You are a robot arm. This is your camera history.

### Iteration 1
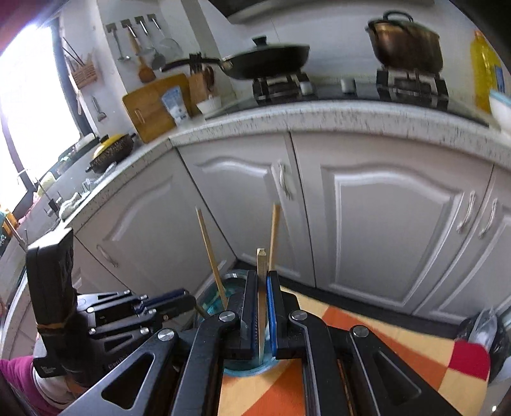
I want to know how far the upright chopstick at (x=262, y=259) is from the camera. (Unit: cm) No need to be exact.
11 centimeters.

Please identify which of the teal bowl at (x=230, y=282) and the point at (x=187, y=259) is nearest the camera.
The teal bowl at (x=230, y=282).

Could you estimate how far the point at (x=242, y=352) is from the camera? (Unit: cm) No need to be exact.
6 centimeters.

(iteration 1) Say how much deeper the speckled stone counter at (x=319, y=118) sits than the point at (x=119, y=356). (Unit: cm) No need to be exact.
21 centimeters.


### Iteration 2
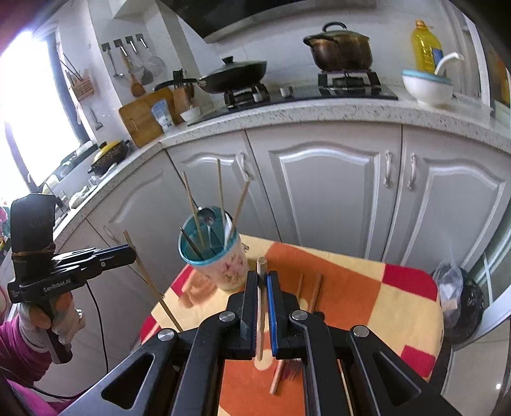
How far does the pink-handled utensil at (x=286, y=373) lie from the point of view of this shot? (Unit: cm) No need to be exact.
25 centimeters.

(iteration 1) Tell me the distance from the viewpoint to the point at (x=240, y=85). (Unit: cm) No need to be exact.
87 centimeters.


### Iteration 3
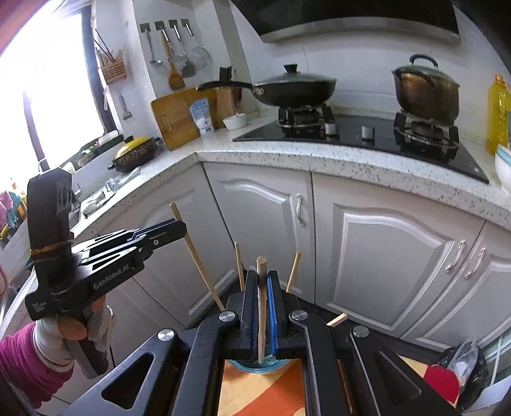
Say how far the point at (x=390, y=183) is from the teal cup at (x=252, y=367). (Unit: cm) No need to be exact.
39 centimeters.

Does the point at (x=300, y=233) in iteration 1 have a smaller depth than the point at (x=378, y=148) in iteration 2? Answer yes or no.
No.


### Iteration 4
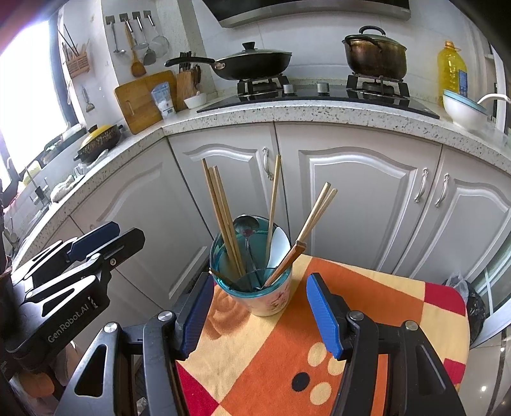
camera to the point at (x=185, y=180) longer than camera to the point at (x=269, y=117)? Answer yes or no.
Yes.

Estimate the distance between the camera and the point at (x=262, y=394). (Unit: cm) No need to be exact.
23 centimeters.

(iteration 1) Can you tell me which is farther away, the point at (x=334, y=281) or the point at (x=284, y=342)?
The point at (x=334, y=281).

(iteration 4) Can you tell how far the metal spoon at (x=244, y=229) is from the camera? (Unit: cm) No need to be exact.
31 centimeters.

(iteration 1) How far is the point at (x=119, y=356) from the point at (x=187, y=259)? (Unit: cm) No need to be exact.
73 centimeters.

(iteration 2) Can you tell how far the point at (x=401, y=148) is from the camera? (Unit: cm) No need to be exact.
36 centimeters.

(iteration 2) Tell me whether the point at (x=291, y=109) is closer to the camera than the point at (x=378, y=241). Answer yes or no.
Yes.

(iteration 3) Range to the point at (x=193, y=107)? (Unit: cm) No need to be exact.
79 centimeters.

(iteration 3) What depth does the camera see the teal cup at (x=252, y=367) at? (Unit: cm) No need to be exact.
24 centimeters.

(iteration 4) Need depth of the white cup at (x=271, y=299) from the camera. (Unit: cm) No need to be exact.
26 centimeters.

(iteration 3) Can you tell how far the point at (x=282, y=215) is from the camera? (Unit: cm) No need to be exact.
61 centimeters.

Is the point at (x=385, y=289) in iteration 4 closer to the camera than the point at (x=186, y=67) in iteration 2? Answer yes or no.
Yes.

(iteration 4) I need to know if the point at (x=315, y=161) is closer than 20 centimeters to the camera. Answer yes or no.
No.

